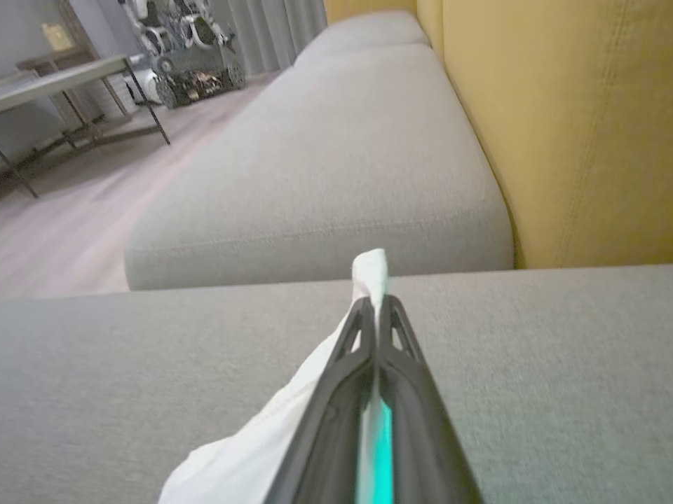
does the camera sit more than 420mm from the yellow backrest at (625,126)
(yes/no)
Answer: No
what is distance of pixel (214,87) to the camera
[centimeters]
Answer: 295.4cm
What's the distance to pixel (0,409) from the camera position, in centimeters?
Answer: 25.8cm
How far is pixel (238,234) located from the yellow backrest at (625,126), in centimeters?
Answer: 42.9cm
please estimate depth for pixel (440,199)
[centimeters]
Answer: 42.5cm
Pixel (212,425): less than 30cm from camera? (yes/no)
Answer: Yes
